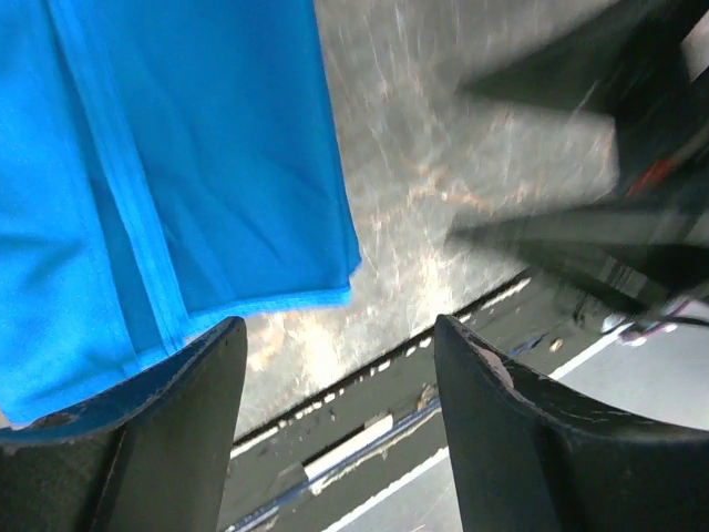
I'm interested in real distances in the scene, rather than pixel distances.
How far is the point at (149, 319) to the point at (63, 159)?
7.6 cm
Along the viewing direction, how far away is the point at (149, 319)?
21.3 cm
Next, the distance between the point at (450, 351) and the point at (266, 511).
24.4 cm
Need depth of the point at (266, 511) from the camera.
30.9 cm
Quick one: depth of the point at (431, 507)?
40.9 cm
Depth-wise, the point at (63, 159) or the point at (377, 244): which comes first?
the point at (63, 159)
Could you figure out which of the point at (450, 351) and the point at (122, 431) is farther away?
the point at (450, 351)
